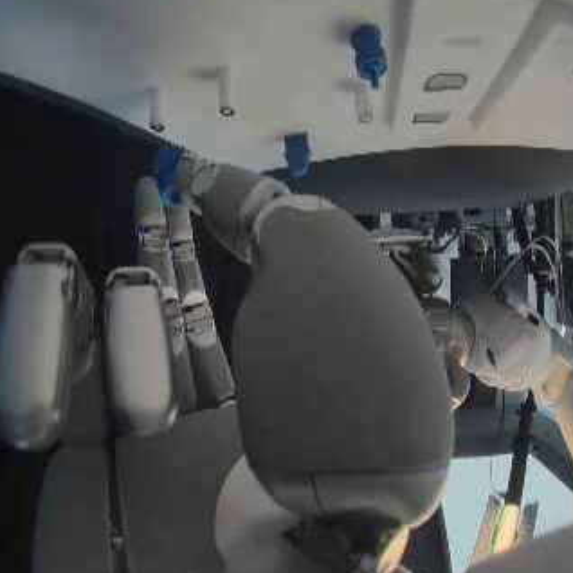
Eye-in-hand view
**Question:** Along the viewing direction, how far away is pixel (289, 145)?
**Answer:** 17.6 cm

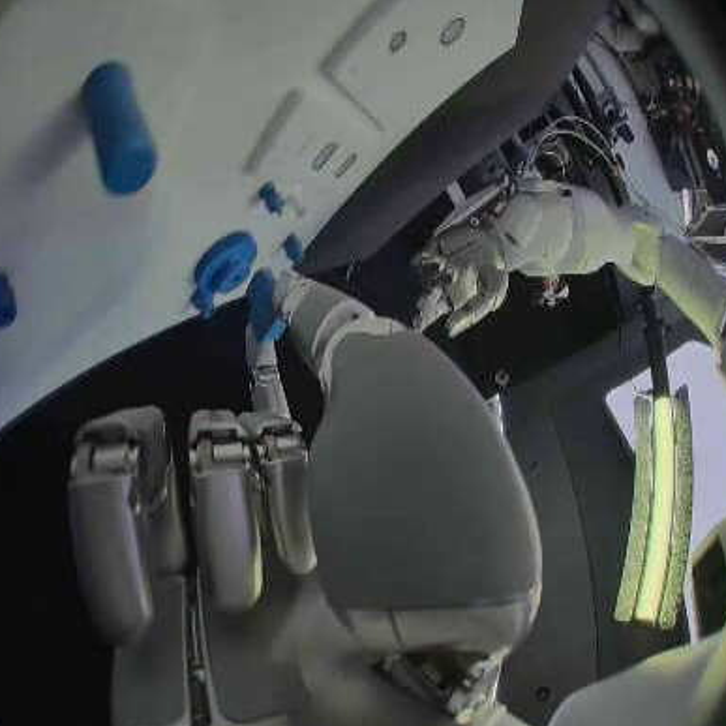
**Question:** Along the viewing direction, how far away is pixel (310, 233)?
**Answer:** 29.9 cm

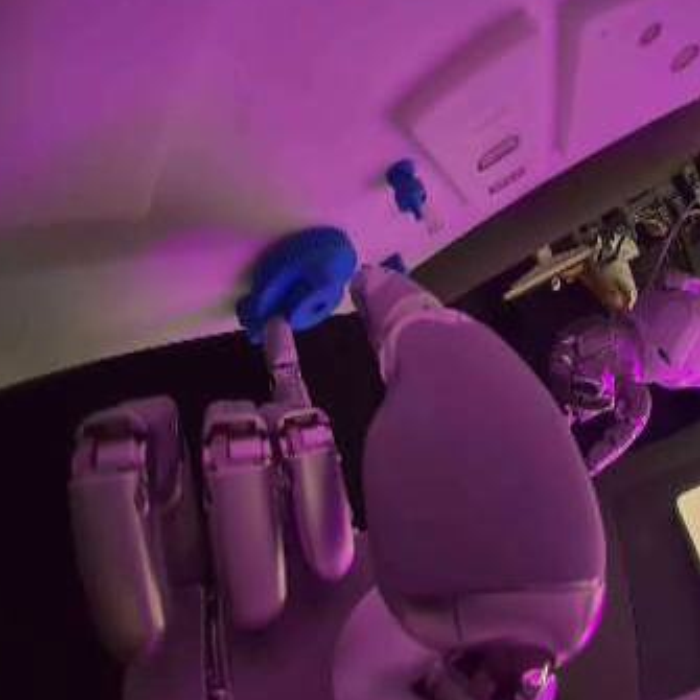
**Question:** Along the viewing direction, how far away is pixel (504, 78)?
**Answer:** 7.1 cm

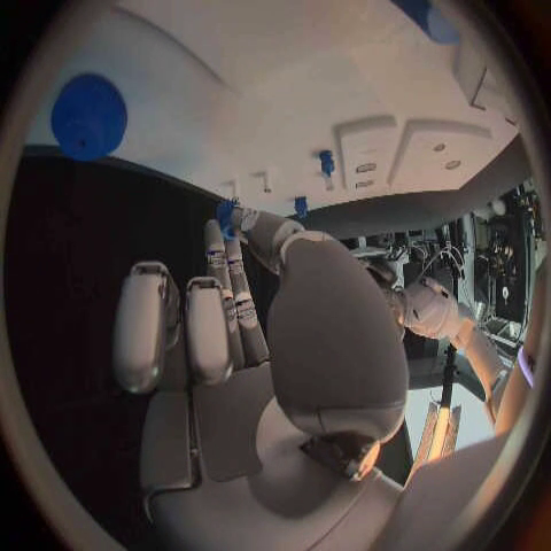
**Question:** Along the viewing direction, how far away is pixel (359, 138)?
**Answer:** 10.1 cm

